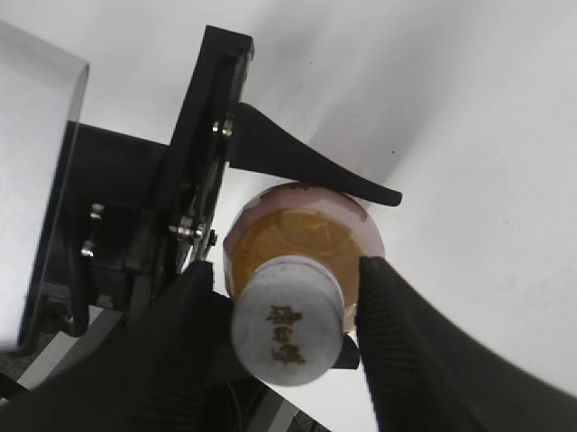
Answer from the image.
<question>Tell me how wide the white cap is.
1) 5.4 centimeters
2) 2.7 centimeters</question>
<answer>2</answer>
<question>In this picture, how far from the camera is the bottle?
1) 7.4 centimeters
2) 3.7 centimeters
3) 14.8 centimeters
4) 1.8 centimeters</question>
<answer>3</answer>
